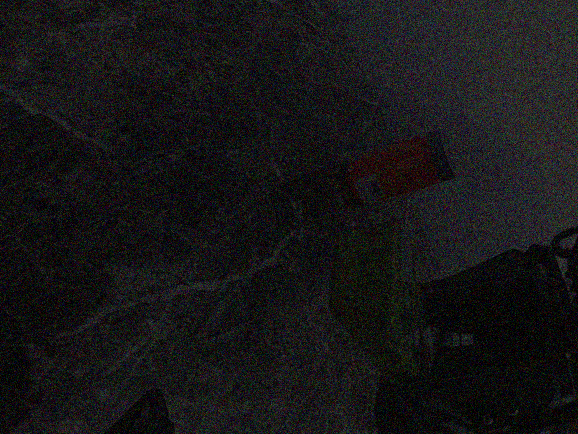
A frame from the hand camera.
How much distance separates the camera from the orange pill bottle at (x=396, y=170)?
Depth: 32.1 cm.
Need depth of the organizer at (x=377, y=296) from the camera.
Depth: 9.5 cm.
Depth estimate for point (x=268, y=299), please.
Approximately 20.9 cm.
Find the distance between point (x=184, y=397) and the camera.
Estimated at 14.2 cm.
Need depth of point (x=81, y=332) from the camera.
About 11.2 cm from the camera.
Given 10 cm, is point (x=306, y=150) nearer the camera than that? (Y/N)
N
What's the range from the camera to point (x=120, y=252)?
Depth: 13.6 cm.
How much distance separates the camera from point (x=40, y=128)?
The depth is 11.5 cm.
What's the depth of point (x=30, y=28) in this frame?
It's 11.3 cm away.
